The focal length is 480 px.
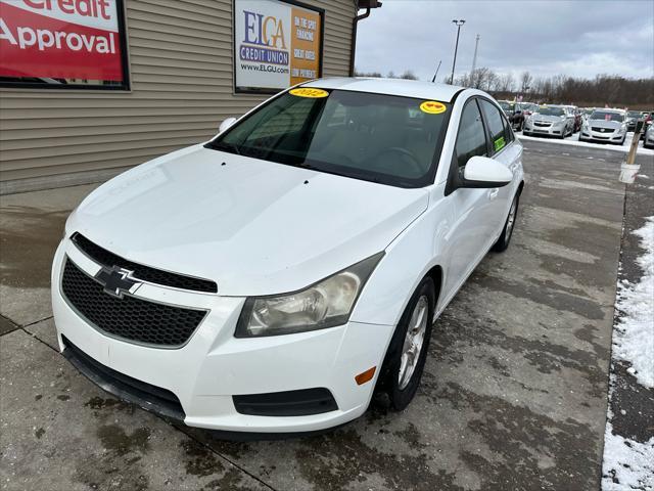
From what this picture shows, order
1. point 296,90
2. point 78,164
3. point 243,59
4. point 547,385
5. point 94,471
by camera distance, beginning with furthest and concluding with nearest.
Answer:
1. point 243,59
2. point 78,164
3. point 296,90
4. point 547,385
5. point 94,471

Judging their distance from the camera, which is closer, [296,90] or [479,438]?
[479,438]

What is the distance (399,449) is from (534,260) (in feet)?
11.9

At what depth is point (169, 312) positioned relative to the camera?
1.83m

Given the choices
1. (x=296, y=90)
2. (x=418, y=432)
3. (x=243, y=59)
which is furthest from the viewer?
(x=243, y=59)

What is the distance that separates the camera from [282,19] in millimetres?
8812

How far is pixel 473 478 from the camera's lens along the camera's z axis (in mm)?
2172

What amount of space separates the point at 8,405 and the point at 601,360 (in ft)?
11.7

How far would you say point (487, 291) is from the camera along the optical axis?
14.1ft

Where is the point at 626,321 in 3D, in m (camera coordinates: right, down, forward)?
(2.42, 0.62, 3.88)

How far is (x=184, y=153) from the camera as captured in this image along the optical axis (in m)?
3.30

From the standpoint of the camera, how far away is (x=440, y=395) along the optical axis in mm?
2748

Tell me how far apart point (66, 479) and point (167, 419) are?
20.3 inches

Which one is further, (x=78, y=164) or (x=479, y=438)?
(x=78, y=164)

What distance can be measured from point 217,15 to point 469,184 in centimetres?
633

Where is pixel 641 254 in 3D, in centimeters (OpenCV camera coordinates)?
(373, 10, 570)

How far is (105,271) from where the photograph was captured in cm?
200

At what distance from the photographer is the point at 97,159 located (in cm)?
656

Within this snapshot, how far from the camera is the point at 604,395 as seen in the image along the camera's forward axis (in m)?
2.89

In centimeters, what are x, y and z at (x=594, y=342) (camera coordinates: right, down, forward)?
(197, 71, 354)

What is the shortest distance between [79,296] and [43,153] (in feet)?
15.5

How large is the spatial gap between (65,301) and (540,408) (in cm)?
253
